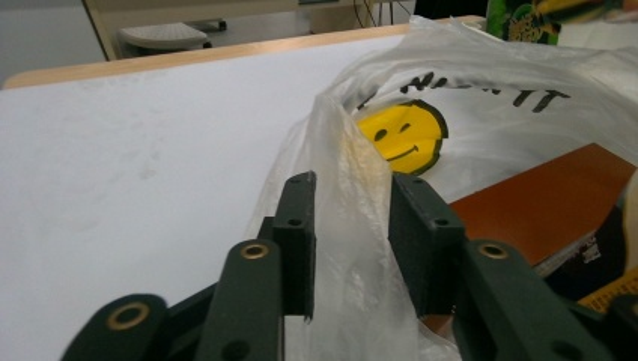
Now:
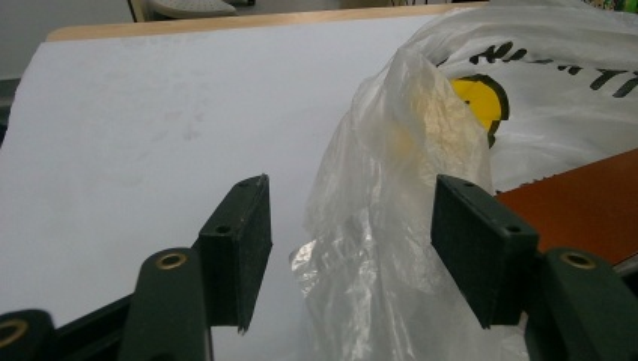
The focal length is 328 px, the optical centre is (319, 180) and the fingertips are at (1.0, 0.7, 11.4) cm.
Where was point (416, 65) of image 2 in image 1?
[329, 110]
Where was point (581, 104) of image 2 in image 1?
[507, 120]
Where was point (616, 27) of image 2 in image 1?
[515, 56]
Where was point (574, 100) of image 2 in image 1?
[501, 116]
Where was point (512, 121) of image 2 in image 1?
[453, 138]
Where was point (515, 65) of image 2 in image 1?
[442, 90]
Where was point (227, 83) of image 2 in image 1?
[185, 119]
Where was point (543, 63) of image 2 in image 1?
[465, 88]
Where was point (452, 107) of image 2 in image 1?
[359, 146]
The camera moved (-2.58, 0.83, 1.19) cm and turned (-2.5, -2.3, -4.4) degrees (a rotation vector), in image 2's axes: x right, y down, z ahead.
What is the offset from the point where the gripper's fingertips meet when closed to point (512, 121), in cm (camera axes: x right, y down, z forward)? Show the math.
In image 1: (453, 138)
Lens distortion: small
With the camera's turn undone = (453, 138) rotated by (2.5, 2.3, 4.4) degrees = (473, 134)
Disparity in x = 473 - 512 = -39 px
Pixels from centre = 473 - 319 = 154 px
Depth = (focal length * move right - pixels from centre * move ahead) / disparity = (328 * (-2.58) - 154 * 1.19) / (-39) = (-846.24 - 183.26) / (-39) = -1029.5 / (-39) = 26.4 cm
Right of the camera: about 15.7 cm
Down from the camera: about -4.9 cm
Offset = (right, down, depth) - fingertips = (15.7, -4.9, 26.4) - (1.0, 0.7, 11.4) = (14.7, -5.6, 15.0) cm
Is that point where the fingertips would close? no
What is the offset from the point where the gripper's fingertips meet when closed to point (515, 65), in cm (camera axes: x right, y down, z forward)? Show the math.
In image 1: (442, 90)
Lens distortion: small
With the camera's turn undone = (442, 90) rotated by (2.5, 2.3, 4.4) degrees = (466, 83)
Disparity in x = 466 - 515 = -49 px
Pixels from centre = 466 - 319 = 147 px
Depth = (focal length * move right - pixels from centre * move ahead) / disparity = (328 * (-2.58) - 147 * 1.19) / (-49) = (-846.24 - 174.93) / (-49) = -1021.17 / (-49) = 20.8 cm
Right of the camera: about 12.6 cm
Down from the camera: about -7.4 cm
Offset = (right, down, depth) - fingertips = (12.6, -7.4, 20.8) - (1.0, 0.7, 11.4) = (11.6, -8.1, 9.4) cm
Is that point where the fingertips would close? no
